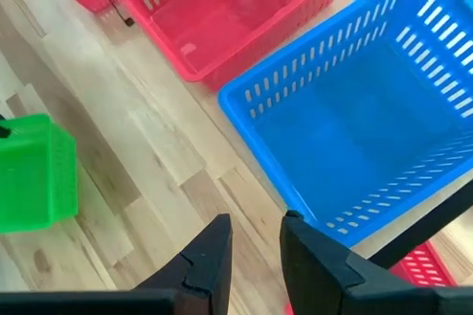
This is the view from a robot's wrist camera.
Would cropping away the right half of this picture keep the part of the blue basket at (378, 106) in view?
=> No
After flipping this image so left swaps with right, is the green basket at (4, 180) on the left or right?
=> Right
